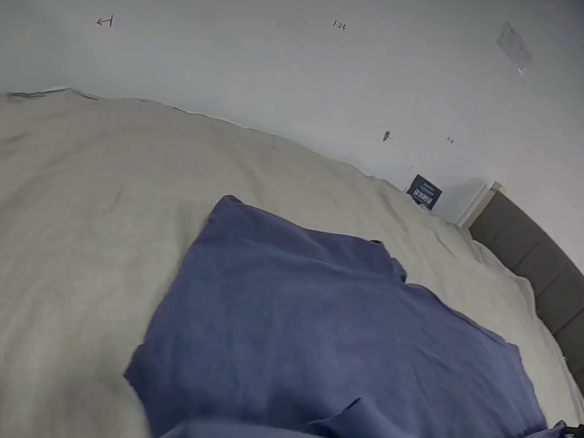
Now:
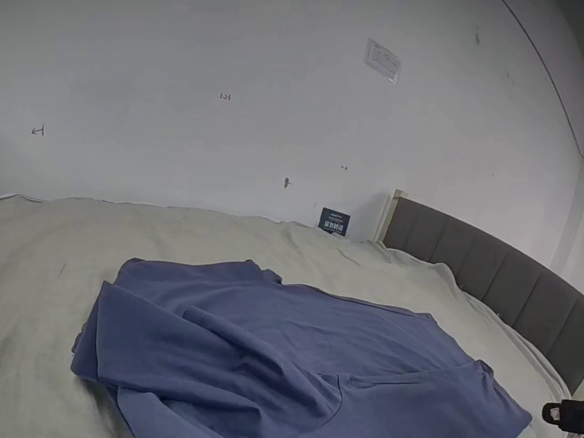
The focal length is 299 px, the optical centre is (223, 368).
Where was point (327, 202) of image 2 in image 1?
[422, 170]
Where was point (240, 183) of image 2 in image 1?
[336, 123]
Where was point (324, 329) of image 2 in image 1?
[449, 369]
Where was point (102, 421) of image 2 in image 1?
out of view
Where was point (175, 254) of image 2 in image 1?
[274, 200]
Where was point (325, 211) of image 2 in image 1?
[418, 178]
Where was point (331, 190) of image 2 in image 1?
[430, 159]
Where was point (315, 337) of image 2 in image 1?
[444, 383]
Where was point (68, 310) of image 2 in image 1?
[124, 279]
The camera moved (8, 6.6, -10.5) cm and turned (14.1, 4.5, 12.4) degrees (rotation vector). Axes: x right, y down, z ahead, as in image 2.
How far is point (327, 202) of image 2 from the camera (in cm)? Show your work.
Same point in image 1: (422, 170)
Lens distortion: too large to triangulate
Depth ≈ 118.4 cm
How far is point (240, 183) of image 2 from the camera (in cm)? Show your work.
Same point in image 1: (336, 123)
Lens distortion: too large to triangulate
Depth ≈ 103.0 cm
